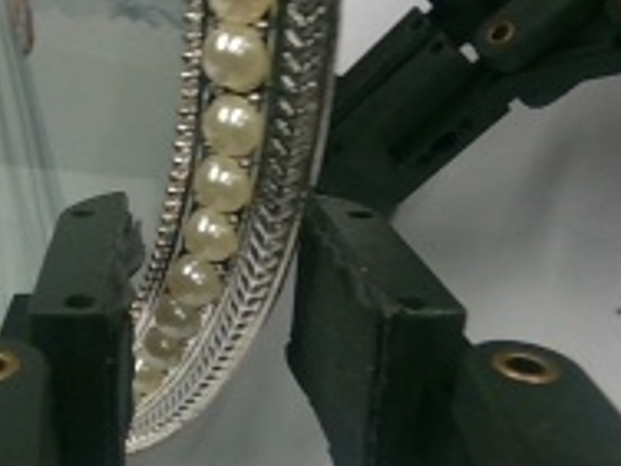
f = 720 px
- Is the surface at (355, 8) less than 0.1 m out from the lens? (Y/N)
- N.
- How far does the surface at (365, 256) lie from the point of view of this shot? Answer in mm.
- About 90 mm from the camera.
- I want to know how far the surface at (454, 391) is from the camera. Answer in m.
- Maybe 0.083 m.
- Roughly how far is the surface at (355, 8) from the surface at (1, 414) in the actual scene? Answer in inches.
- Estimated: 8.5 in.
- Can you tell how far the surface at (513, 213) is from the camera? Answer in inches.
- The camera is 7.4 in from the surface at (513, 213).
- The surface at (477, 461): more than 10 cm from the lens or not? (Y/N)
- N.
